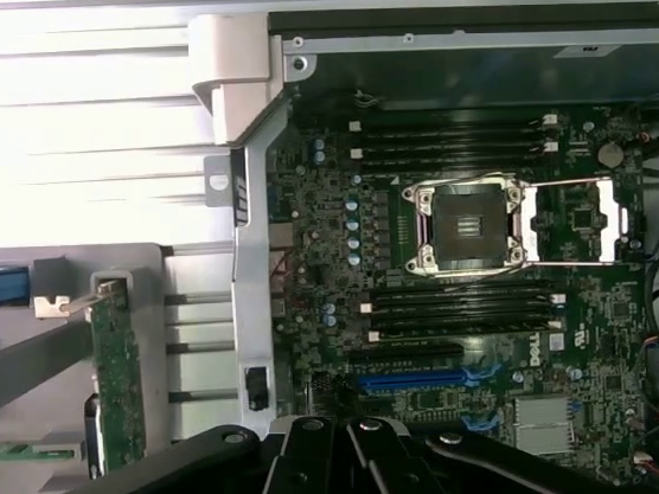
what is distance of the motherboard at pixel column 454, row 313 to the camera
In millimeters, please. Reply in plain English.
I'd say 367 mm.

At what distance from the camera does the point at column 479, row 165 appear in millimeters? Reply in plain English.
Roughly 365 mm from the viewpoint.

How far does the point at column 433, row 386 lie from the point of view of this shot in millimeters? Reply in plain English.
It's roughly 370 mm from the lens.

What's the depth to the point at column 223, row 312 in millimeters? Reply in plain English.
It's about 376 mm away.

